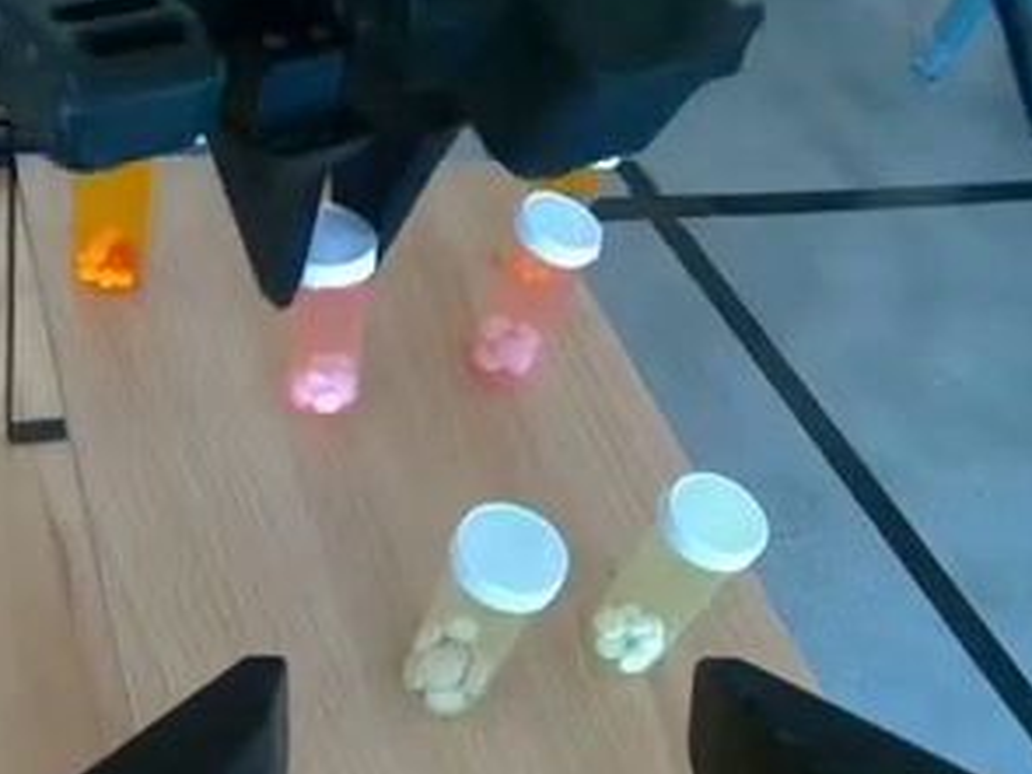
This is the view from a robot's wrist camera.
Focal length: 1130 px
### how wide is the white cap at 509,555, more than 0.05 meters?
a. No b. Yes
a

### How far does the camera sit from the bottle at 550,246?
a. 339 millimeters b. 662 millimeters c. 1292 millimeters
a

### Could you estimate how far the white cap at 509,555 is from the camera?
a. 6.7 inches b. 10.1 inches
b

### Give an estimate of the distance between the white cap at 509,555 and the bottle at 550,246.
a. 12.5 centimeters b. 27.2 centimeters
a

